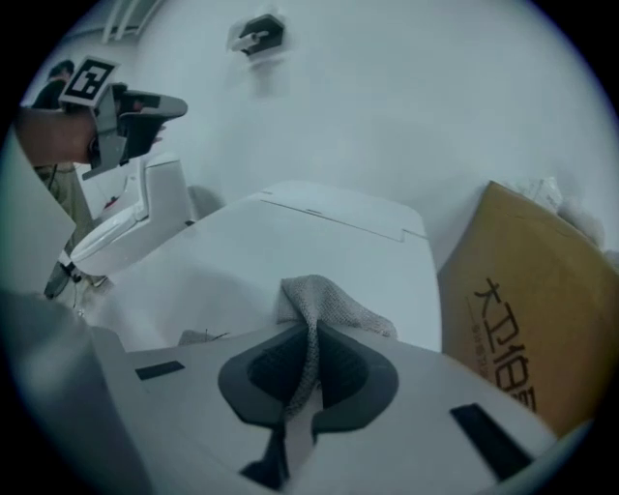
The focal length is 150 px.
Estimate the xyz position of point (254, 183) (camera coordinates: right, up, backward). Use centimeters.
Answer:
(-27.0, 30.9, -63.9)

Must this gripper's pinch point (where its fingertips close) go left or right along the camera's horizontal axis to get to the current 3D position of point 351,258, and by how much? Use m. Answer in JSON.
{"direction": "right", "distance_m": 0.059}

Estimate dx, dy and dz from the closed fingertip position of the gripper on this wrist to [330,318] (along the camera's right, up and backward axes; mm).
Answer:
(22, -3, -2)

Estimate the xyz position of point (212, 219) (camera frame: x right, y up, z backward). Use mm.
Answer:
(-191, 54, -248)

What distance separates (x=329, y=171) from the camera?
484mm

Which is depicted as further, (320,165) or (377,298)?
(320,165)

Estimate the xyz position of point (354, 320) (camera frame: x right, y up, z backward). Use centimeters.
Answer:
(3.4, -5.8, -10.8)

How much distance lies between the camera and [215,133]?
560mm

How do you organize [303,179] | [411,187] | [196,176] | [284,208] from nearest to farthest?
[284,208]
[411,187]
[303,179]
[196,176]

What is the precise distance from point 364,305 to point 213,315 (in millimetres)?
148

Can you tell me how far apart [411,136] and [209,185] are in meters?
1.050

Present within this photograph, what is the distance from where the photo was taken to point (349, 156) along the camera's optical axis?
0.427 m

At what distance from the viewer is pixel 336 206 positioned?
1.000 ft

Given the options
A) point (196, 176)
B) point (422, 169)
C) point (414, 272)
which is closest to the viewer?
point (414, 272)

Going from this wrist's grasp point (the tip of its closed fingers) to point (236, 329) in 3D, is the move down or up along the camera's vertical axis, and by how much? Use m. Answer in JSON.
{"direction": "down", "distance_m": 0.020}

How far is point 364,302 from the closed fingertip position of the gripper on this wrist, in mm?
68

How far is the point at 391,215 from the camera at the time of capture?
291 mm

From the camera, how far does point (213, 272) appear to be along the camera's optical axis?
0.158m

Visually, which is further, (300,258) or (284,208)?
(284,208)

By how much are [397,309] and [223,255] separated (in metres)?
0.218

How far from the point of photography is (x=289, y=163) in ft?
1.720

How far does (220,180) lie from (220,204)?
6.56 inches

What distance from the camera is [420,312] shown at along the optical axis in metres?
0.125

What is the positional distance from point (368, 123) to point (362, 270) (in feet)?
1.490

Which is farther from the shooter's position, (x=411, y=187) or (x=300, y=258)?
(x=411, y=187)

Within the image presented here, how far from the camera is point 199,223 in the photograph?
23.8cm

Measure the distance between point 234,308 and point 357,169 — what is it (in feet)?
1.653
